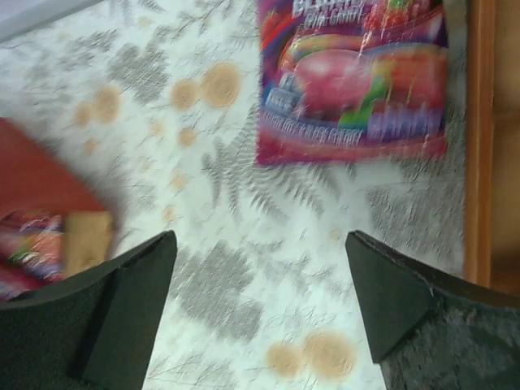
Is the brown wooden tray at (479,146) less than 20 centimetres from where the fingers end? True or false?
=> true
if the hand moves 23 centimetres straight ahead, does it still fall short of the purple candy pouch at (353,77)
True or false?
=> false
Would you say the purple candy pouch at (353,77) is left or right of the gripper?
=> right
